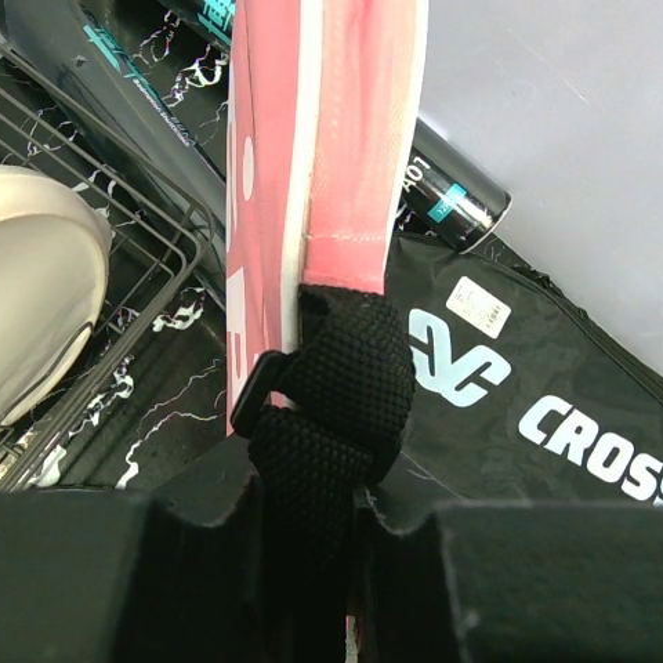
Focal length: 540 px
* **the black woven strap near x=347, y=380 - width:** 3 cm
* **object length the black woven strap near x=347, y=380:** 4 cm
